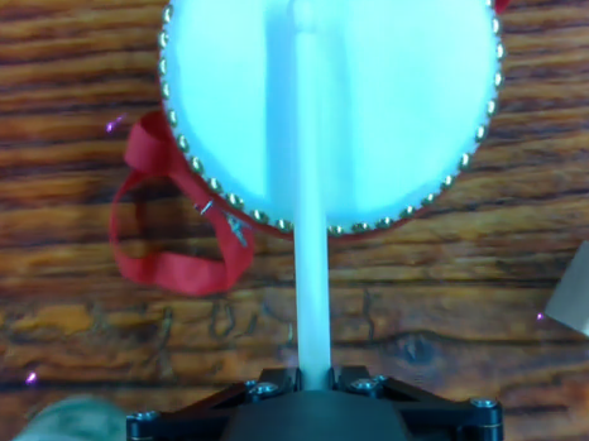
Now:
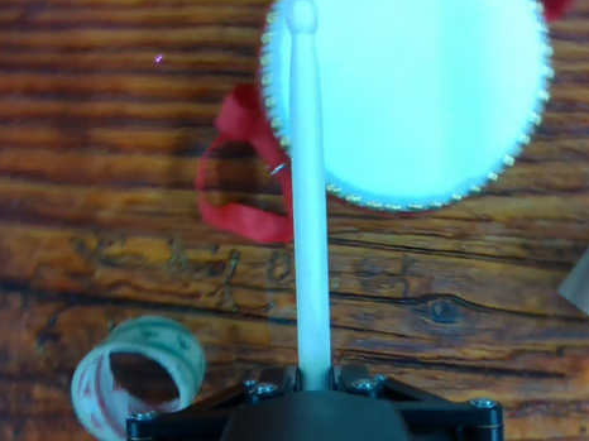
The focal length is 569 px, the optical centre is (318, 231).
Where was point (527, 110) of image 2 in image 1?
[482, 98]
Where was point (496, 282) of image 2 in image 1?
[473, 310]
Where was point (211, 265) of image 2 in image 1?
[141, 329]
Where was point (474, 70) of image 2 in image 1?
[411, 58]
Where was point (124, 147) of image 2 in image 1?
[26, 200]
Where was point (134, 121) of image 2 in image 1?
[35, 169]
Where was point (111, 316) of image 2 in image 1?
[32, 403]
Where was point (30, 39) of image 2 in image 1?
out of view
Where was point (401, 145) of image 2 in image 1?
[336, 156]
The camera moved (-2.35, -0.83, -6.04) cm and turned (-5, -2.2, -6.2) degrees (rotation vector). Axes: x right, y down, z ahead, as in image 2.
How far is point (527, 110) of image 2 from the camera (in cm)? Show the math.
In image 1: (482, 98)
Lens distortion: small
With the camera's turn undone = (482, 98) rotated by (5, 2.2, 6.2) degrees = (527, 63)
Parallax in y = 63 - 110 = -47 px
Pixels from centre = 63 - 231 = -168 px
Depth = (focal length * move down - pixels from centre * move ahead) / parallax = (569 * (-0.83) - (-168) * (-6.04)) / (-47) = (-472.27 - 1014.72) / (-47) = -1486.99 / (-47) = 31.6 cm
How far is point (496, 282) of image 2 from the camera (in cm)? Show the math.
In image 1: (473, 310)
Lens distortion: small
With the camera's turn undone = (473, 310) rotated by (5, 2.2, 6.2) degrees = (488, 278)
Parallax in x = 488 - 496 = -8 px, too small to triangulate
Depth: about 45.5 cm
